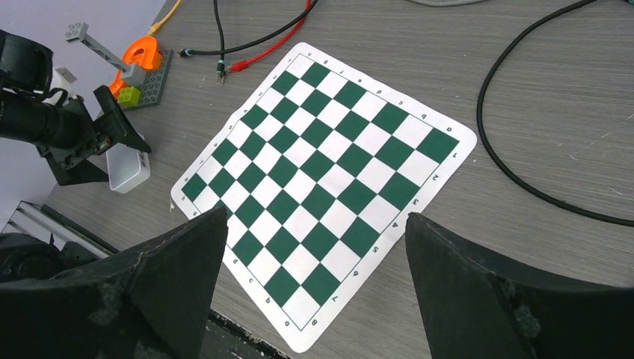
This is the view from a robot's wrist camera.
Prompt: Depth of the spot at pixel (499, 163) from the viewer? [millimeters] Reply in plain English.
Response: The spot at pixel (499, 163) has a depth from the camera of 362 mm.

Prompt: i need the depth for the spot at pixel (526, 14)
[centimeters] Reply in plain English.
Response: The distance from the camera to the spot at pixel (526, 14) is 41.6 cm.

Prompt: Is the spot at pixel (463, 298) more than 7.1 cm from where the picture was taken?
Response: yep

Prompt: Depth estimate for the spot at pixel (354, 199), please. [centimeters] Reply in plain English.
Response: The spot at pixel (354, 199) sits 41.2 cm from the camera.

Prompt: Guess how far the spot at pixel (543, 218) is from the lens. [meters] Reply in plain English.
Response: The distance between the lens and the spot at pixel (543, 218) is 0.333 m.

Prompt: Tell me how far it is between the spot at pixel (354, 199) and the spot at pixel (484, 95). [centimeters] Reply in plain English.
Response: The direct distance between the spot at pixel (354, 199) and the spot at pixel (484, 95) works out to 20.8 cm.

